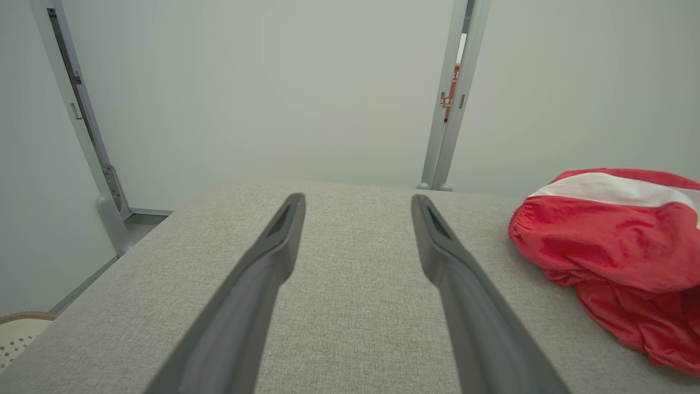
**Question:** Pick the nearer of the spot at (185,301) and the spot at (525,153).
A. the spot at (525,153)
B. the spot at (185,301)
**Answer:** B. the spot at (185,301)

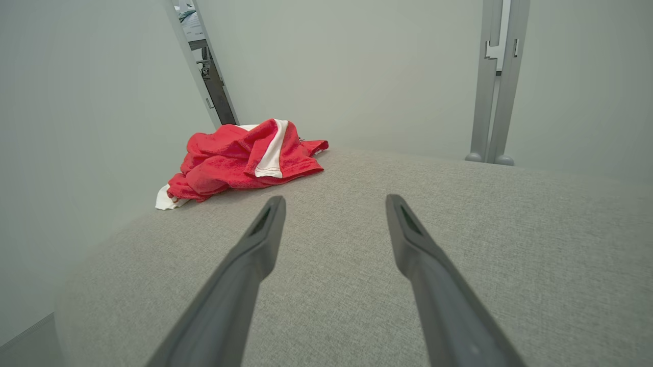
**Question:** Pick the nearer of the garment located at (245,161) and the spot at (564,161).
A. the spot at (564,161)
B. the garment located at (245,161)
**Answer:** B. the garment located at (245,161)

